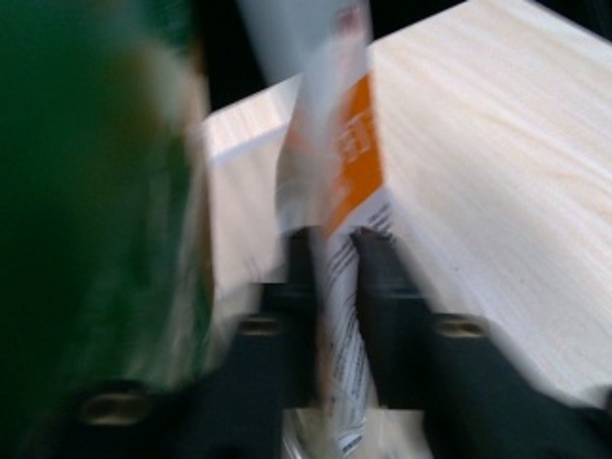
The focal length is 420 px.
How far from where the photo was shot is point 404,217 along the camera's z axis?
27.1cm

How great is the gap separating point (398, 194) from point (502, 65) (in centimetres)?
15.0

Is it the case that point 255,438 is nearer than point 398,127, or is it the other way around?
point 255,438

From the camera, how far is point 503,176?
273 millimetres

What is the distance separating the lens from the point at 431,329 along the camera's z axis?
0.069 m

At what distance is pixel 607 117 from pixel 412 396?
0.297 m

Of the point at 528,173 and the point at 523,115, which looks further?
the point at 523,115

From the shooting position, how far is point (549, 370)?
20.2 centimetres

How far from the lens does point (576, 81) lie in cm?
30.7

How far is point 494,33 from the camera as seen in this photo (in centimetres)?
35.8

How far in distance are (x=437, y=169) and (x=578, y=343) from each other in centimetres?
13.4

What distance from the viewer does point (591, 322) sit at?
8.31 inches

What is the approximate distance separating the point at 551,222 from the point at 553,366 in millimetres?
86

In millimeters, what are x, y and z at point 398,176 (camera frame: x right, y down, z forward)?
(64, -36, 291)

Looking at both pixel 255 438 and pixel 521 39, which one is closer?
pixel 255 438

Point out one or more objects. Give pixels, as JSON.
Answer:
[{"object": "pouch", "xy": [339, 238]}]

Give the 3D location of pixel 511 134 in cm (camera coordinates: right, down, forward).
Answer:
(14.2, -6.6, 29.1)

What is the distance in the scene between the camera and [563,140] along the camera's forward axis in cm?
27.9
